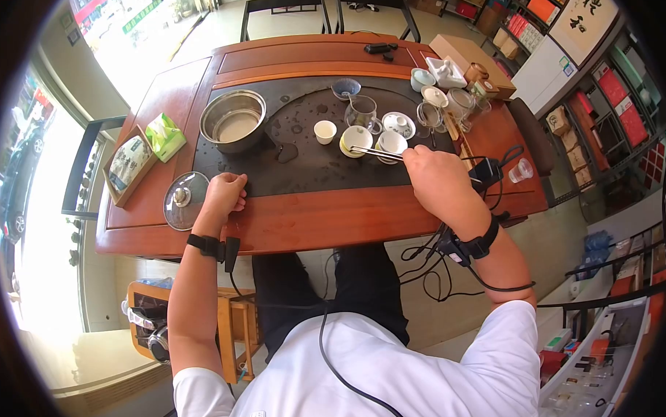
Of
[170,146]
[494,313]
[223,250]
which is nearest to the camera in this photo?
[494,313]

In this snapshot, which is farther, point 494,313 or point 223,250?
point 223,250

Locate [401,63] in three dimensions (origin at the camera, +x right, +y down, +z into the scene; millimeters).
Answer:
(256, -548, 693)

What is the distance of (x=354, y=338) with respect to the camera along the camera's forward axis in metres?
0.360

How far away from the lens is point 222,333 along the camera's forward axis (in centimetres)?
50.2

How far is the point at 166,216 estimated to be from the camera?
0.463 metres

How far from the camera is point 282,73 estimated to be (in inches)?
24.49

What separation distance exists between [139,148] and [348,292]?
0.759m

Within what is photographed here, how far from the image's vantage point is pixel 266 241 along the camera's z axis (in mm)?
469

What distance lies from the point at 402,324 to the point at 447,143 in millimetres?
548

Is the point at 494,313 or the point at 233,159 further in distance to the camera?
the point at 233,159

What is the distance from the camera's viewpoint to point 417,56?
2.391ft

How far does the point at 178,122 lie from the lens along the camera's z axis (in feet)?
1.785

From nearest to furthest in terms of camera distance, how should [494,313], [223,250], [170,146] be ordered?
[494,313], [223,250], [170,146]

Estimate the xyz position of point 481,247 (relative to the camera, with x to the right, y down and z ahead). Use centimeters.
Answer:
(21.4, 5.7, 27.0)

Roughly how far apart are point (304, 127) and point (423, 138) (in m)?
0.353

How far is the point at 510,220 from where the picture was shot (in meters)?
0.597

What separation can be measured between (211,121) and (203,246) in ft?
1.037

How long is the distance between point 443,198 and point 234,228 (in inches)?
16.68

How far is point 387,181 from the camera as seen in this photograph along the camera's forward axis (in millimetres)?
538

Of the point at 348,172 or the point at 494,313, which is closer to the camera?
the point at 494,313

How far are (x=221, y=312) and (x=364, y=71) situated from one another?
87.5 centimetres

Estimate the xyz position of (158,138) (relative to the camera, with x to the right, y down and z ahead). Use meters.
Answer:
(-0.493, -0.195, 0.466)
